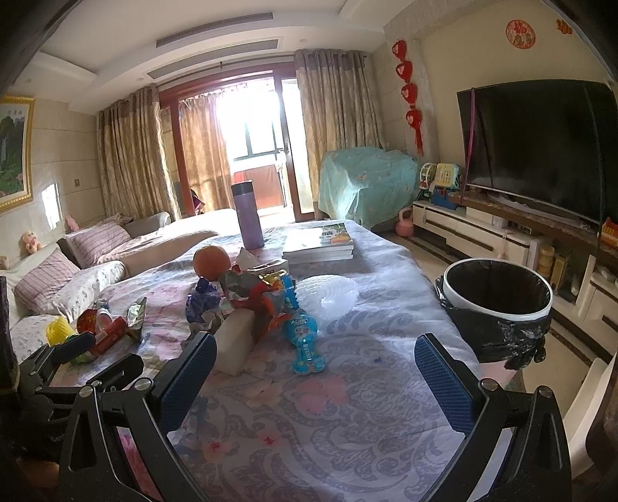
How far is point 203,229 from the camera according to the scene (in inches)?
62.65

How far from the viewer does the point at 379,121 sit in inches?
91.23

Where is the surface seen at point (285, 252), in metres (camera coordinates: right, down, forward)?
(-0.059, -0.030, 0.510)

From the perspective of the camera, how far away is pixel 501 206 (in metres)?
0.978

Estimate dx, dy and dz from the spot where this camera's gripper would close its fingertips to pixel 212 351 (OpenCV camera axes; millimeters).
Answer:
(-48, 3, -29)

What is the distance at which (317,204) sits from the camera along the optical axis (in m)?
2.568

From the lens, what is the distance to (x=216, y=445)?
152 mm

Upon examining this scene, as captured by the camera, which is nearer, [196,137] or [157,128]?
[157,128]

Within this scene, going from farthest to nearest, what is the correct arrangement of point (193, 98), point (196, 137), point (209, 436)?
point (196, 137) > point (193, 98) > point (209, 436)

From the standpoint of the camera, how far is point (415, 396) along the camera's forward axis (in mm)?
178

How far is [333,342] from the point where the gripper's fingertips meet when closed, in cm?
14.7

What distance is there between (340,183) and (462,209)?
1096 mm

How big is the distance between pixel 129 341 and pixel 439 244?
5.887 ft

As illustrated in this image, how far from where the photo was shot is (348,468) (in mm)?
128

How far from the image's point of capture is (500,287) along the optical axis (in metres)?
0.343

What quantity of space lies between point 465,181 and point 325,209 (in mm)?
1448

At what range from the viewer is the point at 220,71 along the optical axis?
5.830 feet

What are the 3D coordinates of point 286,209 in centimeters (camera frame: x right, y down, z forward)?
(-38.3, -82.2, 336.8)

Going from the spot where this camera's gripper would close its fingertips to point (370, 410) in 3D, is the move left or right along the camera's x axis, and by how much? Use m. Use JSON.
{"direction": "right", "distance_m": 0.049}

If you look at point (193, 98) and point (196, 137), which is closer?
point (193, 98)

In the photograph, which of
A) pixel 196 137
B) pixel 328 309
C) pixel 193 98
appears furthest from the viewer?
pixel 196 137

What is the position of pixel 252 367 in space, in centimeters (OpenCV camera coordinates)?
(-6.7, 11.2, 24.2)

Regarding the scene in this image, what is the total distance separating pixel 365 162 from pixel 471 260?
187.4 centimetres

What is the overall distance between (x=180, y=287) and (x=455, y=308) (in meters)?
0.508

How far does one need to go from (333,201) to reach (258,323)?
210.1 centimetres

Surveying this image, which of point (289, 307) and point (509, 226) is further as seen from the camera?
point (509, 226)

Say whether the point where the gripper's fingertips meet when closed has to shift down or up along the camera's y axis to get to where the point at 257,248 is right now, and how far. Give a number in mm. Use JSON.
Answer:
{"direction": "up", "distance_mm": 85}
